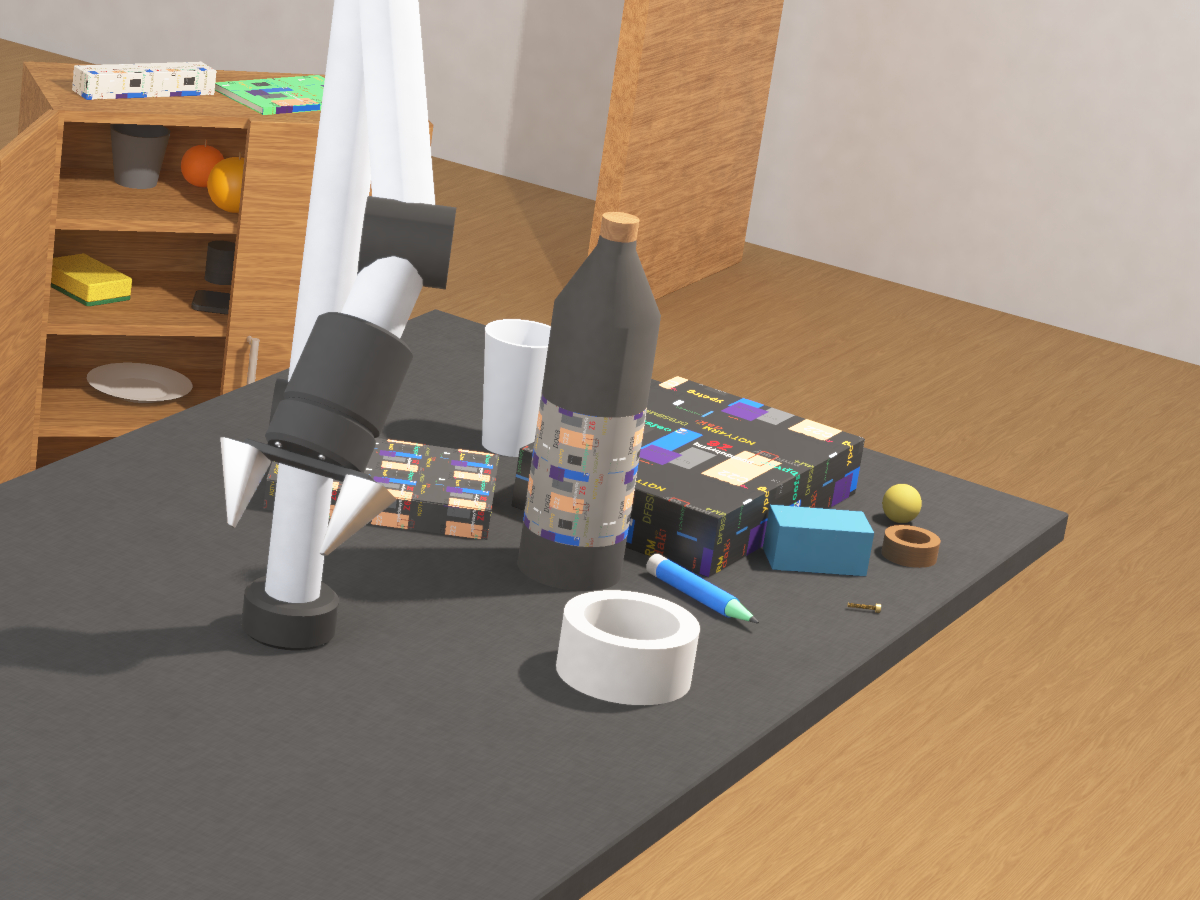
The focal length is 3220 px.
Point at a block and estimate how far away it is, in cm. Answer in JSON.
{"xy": [818, 540], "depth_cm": 276.2}
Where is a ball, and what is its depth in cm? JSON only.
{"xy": [901, 503], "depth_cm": 288.9}
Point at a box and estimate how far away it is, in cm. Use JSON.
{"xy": [722, 474], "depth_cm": 280.5}
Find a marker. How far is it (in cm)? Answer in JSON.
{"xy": [697, 588], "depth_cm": 267.2}
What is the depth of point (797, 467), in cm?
284.7
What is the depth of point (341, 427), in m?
2.118
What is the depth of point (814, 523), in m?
2.767
